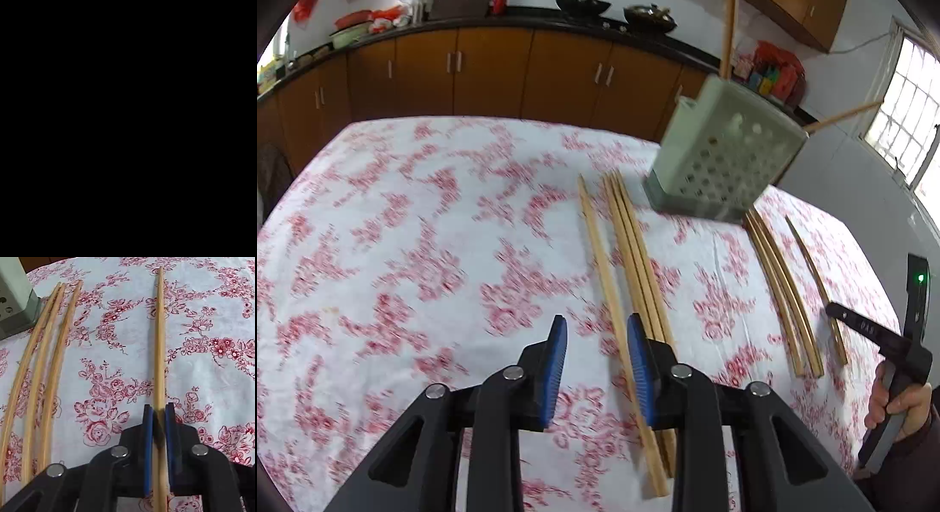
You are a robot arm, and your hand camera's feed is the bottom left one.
What depth would a depth sensor at the camera report for point column 1, row 306? [cm] A rough figure will do. Tell me briefly.
About 18 centimetres from the camera.
Of the two, point column 56, row 469 and point column 235, row 372, which is closest to the camera? Tell me briefly.
That would be point column 56, row 469.
When you look at this picture and think about how far things are from the camera, which would you say is nearer, point column 94, row 308 or point column 156, row 401? Tell me briefly.
It's point column 156, row 401.
what is distance between point column 235, row 372 and point column 128, row 264
[cm] A rough figure will do. Tell me briefly.
Close to 19 centimetres.
What's the depth of point column 151, row 507 in this frame? [cm] A rough figure will do. Tell me briefly.
10 centimetres, roughly.
